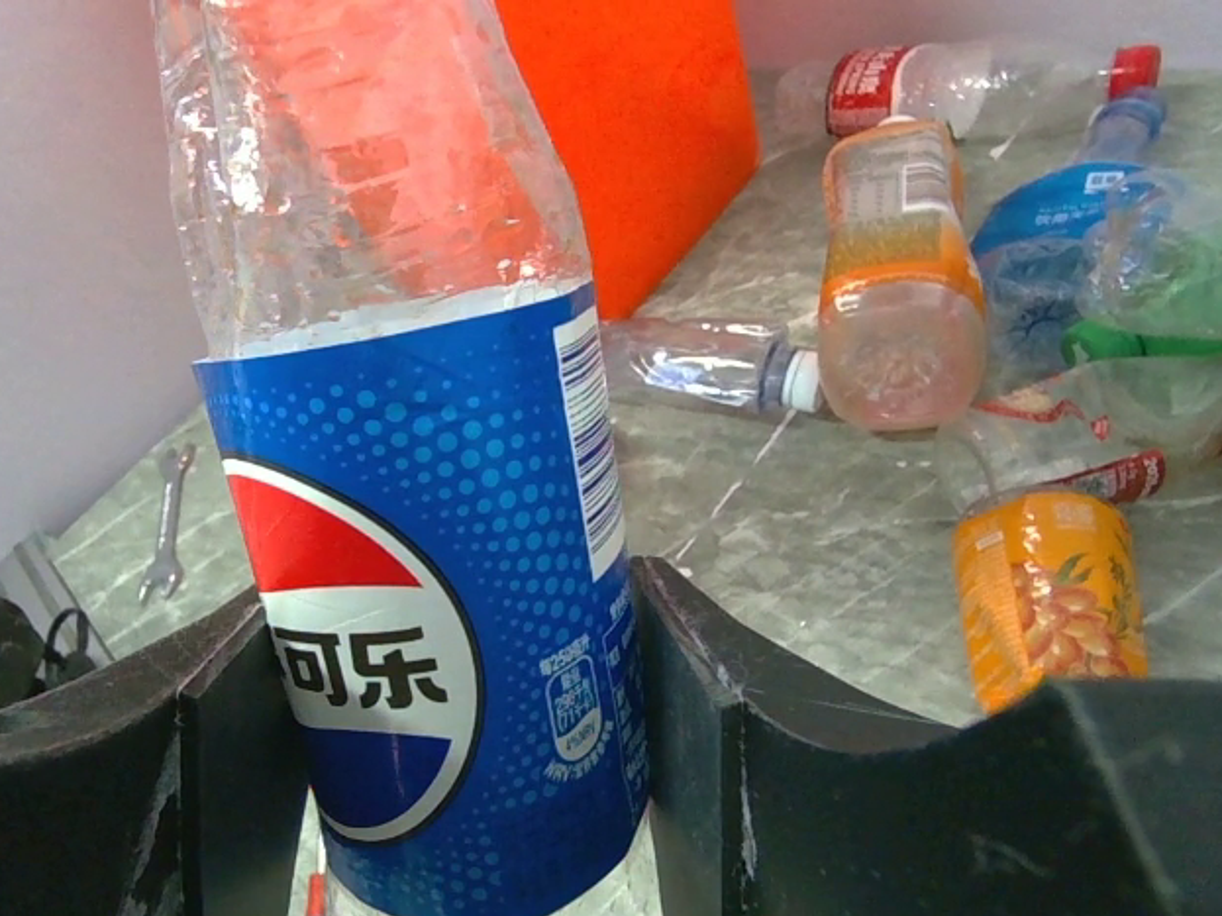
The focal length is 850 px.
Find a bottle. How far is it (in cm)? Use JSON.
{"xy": [899, 312], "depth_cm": 37.4}
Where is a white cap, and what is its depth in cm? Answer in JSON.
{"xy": [801, 381], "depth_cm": 44.6}
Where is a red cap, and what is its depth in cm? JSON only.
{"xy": [1136, 69], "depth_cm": 48.4}
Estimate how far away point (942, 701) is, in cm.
34.7
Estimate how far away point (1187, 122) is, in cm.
49.3
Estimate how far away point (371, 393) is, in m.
0.094
